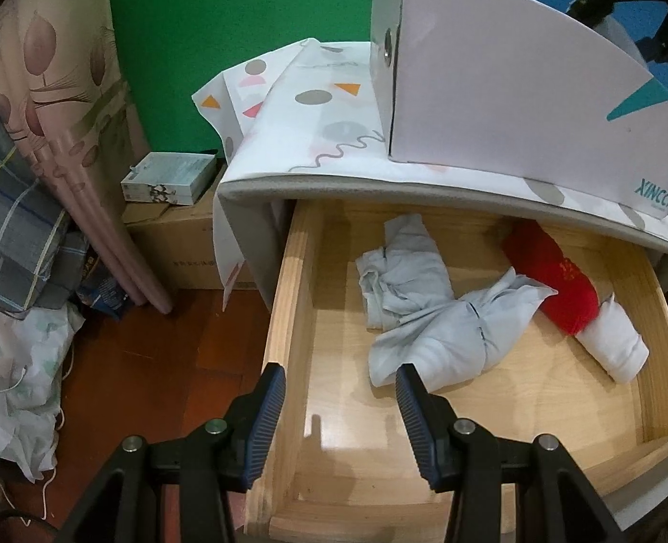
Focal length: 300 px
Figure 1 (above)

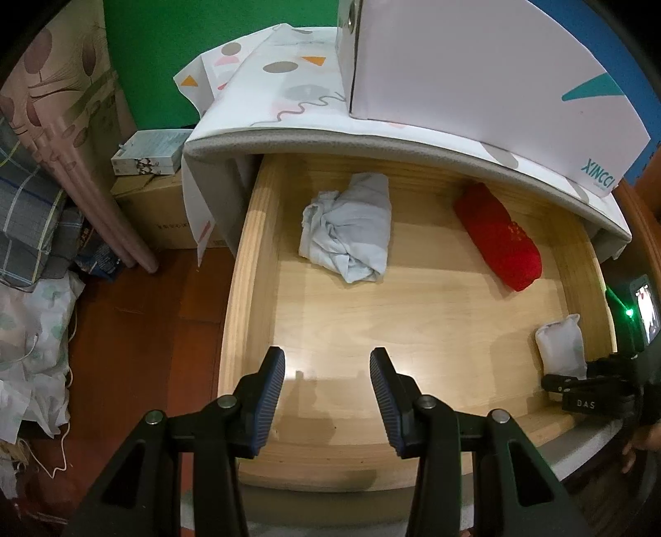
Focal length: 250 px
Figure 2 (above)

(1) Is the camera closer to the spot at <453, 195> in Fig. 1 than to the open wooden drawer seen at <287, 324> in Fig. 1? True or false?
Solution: true
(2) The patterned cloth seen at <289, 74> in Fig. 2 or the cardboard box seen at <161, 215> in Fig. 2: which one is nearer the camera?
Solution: the patterned cloth
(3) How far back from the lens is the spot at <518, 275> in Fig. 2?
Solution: about 21.6cm
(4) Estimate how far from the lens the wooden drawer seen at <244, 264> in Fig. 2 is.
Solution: about 16.0cm
